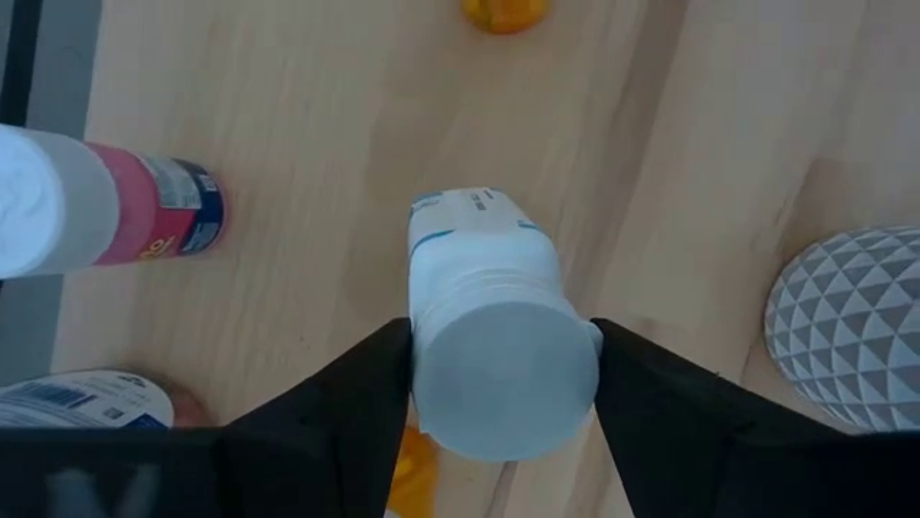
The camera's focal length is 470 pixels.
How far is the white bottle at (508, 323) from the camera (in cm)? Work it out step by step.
Real size ≈ 3.6 cm
Opposite edges: (413, 327), (584, 321)
Size in pixels = √((584 − 413)² + (327 − 321)²) = 171 px
Depth = focal length × real size / size in pixels = 470 × 3.6 / 171 = 9.9 cm
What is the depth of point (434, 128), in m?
0.18
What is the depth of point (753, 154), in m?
0.32
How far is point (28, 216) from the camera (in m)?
0.11
